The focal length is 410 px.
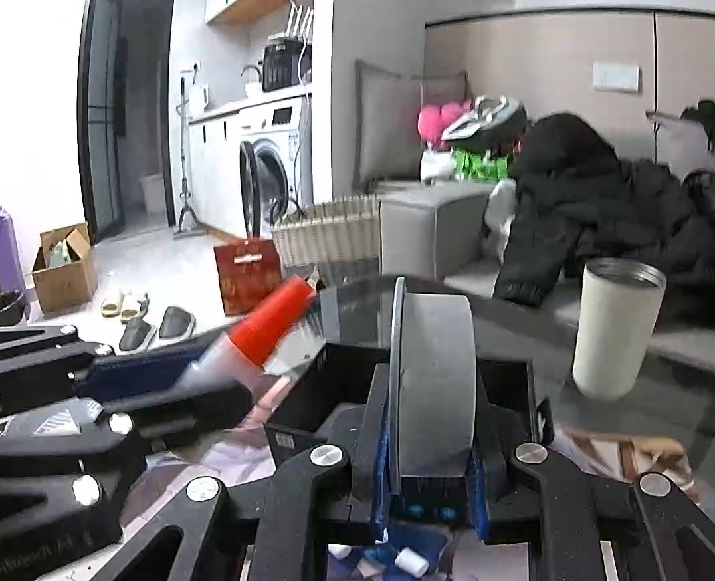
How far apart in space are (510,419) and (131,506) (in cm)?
31.3

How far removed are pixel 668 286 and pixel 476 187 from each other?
585 millimetres

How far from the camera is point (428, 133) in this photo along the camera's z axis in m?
1.34

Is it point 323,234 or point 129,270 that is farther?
point 129,270

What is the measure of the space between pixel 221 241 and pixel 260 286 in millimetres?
1233

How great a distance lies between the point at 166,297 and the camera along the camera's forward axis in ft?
6.00

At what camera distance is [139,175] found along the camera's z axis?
123.55 inches

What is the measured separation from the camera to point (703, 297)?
0.57 metres

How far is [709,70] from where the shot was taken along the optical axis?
77.8cm

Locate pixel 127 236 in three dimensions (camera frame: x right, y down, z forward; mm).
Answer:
(-1902, -416, 2944)

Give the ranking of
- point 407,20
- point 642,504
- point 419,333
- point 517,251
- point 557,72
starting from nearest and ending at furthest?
point 642,504, point 419,333, point 517,251, point 557,72, point 407,20

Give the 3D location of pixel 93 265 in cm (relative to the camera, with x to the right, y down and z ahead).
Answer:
(-154.6, -12.6, 199.9)

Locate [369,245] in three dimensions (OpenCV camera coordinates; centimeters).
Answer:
(3.7, -13.6, 124.5)

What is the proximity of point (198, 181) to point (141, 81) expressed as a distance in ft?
3.83

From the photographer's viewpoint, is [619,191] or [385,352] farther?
[619,191]

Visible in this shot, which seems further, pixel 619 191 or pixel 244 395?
pixel 619 191

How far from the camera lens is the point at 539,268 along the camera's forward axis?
76.5 centimetres

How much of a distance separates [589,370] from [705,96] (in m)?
1.19

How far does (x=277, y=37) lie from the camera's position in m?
1.71

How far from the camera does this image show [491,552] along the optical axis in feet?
0.71

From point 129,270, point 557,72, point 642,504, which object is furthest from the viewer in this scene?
point 129,270

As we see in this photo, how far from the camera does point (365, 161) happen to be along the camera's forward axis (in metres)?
1.52

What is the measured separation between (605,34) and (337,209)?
1186 millimetres
